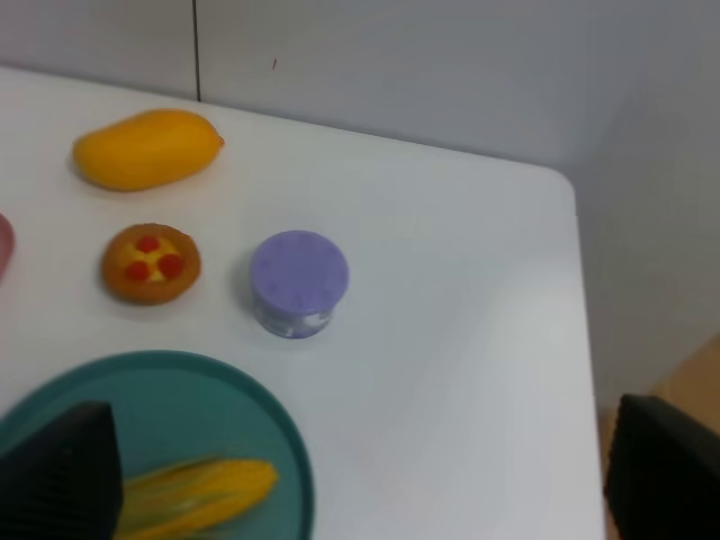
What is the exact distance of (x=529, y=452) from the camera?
0.500m

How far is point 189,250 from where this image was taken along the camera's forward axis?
0.515 metres

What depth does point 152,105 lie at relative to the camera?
64.6 centimetres

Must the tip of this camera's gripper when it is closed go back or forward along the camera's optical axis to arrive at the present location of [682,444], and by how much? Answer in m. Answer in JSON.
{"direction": "back", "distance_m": 0.021}

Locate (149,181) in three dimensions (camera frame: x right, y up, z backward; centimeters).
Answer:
(-17.4, 7.7, -56.8)

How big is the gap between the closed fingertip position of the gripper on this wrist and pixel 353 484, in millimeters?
363

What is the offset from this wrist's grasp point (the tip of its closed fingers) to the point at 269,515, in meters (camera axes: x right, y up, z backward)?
(-0.062, -0.125, -0.322)

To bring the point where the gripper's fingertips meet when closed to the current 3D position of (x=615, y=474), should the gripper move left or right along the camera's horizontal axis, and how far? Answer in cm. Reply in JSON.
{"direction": "right", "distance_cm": 4.1}

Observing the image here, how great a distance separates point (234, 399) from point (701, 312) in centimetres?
68.8

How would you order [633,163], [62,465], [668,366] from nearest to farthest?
[62,465]
[633,163]
[668,366]

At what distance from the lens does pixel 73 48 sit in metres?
0.632

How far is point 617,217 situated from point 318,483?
483 mm

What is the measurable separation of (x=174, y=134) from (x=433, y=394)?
0.966 feet

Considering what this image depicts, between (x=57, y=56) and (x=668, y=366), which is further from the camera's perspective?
(x=668, y=366)

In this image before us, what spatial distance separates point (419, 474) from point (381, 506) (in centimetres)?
3.6

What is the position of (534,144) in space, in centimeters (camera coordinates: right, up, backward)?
(17.8, 13.0, -68.2)

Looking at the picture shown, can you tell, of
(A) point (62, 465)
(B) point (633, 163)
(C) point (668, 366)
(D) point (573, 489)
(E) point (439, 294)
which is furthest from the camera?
(C) point (668, 366)

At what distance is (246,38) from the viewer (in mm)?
609

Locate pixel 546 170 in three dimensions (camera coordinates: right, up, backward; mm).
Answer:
(188, 104, -680)

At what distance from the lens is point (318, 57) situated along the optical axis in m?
0.619

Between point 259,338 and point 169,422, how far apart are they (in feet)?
0.304

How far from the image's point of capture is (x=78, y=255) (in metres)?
0.537

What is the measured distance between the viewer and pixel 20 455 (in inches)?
3.71

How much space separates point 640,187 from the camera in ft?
2.365

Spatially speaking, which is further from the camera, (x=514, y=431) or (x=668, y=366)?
(x=668, y=366)

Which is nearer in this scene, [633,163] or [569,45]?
[569,45]

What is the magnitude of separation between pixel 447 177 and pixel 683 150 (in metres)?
0.236
